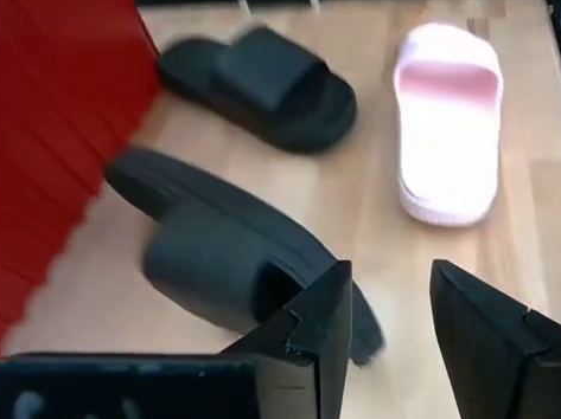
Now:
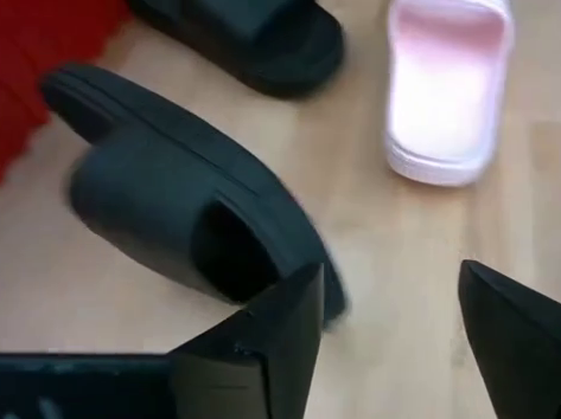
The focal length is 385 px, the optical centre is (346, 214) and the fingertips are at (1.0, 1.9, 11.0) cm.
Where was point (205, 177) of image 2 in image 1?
[256, 242]
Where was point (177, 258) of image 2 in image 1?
[237, 312]
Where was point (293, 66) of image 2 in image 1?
[313, 128]
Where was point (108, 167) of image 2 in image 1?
[173, 240]
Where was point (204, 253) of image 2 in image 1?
[261, 307]
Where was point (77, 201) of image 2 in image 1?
[149, 271]
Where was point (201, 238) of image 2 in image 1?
[258, 295]
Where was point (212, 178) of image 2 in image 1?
[262, 242]
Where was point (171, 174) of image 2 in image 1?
[227, 242]
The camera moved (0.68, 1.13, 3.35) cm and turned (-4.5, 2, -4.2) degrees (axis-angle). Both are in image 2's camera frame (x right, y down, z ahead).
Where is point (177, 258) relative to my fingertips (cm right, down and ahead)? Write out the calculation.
Match in image 1: (237, 312)
Lens distortion: small
Corrected for the turn = (237, 312) rotated by (4.5, -2, 4.2) degrees = (218, 273)
Parallax in x = 218 − 177 = 41 px
Pixels from centre = 218 − 346 = -128 px
Depth = (focal length × move right − pixels from centre × move ahead) ÷ parallax = (385 × 0.68 − (-128) × 3.35) ÷ 41 = (261.8 − (-428.8)) ÷ 41 = 690.6 ÷ 41 = 16.8 cm
Right of the camera = (x − centre x) × depth ÷ focal length = (177 − 346) × 16.8 ÷ 385 = -7.4 cm
Down from the camera = (y − centre y) × depth ÷ focal length = (258 − 214) × 16.8 ÷ 385 = 1.9 cm
Offset = (right, down, depth) − fingertips = (-7.4, 1.9, 16.8) − (1.0, 1.9, 11.0) = (-8.4, 0.0, 5.8) cm
Is that point where the fingertips would close? no
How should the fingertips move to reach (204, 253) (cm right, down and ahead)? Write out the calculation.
Match in image 1: (261, 307)
Lens distortion: small
Corrected for the turn = (261, 307) rotated by (4.5, -2, 4.2) degrees = (243, 269)
Parallax in x = 243 − 204 = 39 px
Pixels from centre = 243 − 346 = -103 px
Depth = (focal length × move right − pixels from centre × move ahead) ÷ parallax = (385 × 0.68 − (-103) × 3.35) ÷ 39 = (261.8 − (-345.05)) ÷ 39 = 606.85 ÷ 39 = 15.6 cm
Right of the camera = (x − centre x) × depth ÷ focal length = (204 − 346) × 15.6 ÷ 385 = -5.8 cm
Down from the camera = (y − centre y) × depth ÷ focal length = (253 − 214) × 15.6 ÷ 385 = 1.6 cm
Offset = (right, down, depth) − fingertips = (-5.8, 1.6, 15.6) − (1.0, 1.9, 11.0) = (-6.8, -0.3, 4.6) cm
Is that point where the fingertips would close? no
